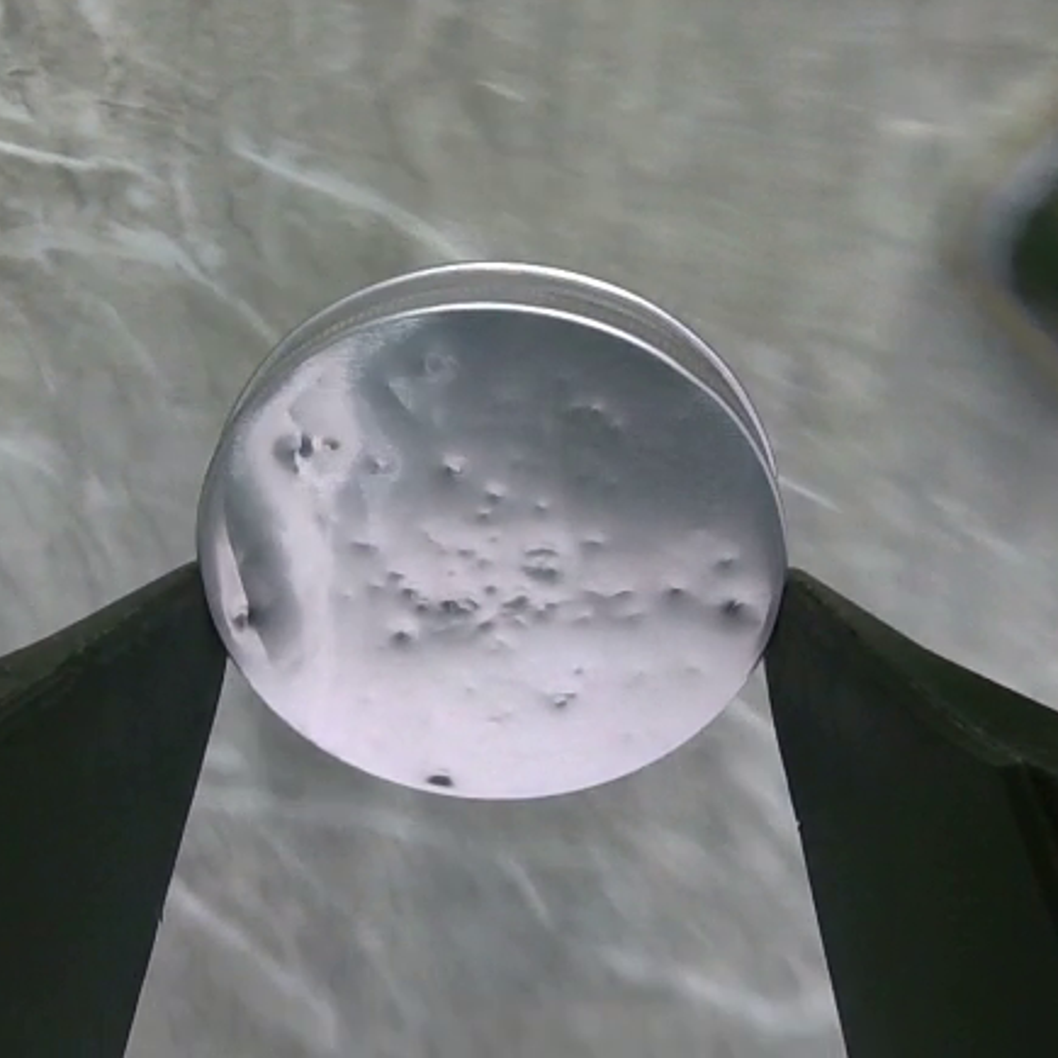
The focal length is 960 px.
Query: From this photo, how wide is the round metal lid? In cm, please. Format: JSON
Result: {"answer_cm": 8.0}
